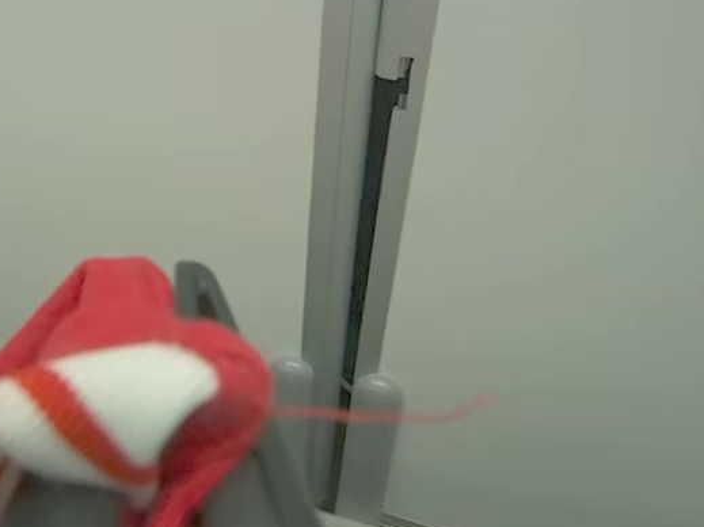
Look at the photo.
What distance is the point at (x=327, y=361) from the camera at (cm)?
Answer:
About 57.2 cm.
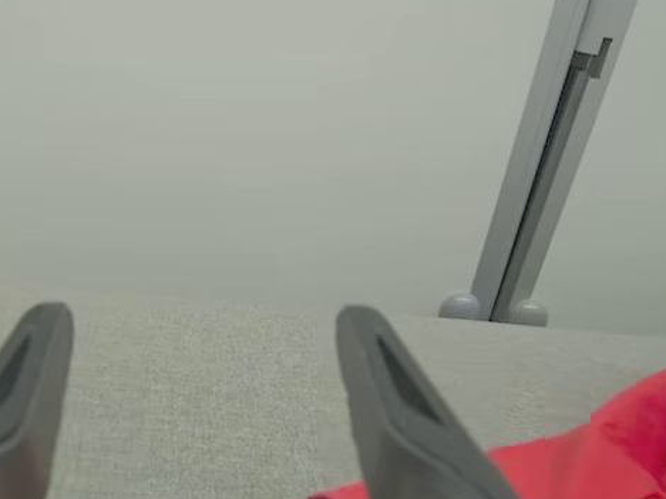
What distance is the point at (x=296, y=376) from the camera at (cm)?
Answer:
About 33.8 cm.
